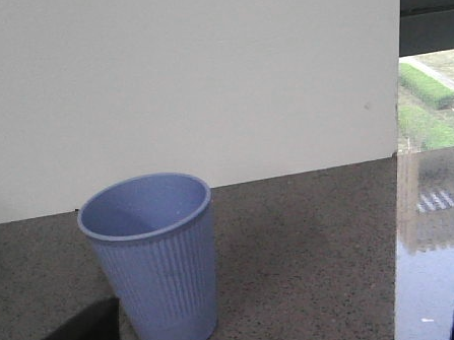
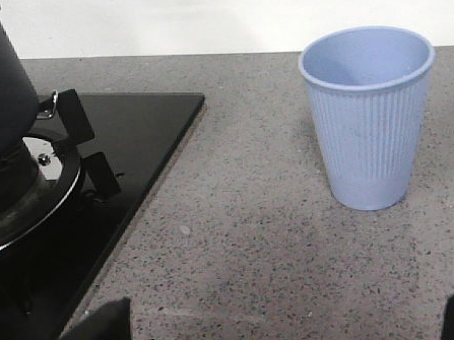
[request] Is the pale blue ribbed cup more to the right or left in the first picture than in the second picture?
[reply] Left
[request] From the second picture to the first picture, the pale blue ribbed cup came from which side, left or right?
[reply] Right
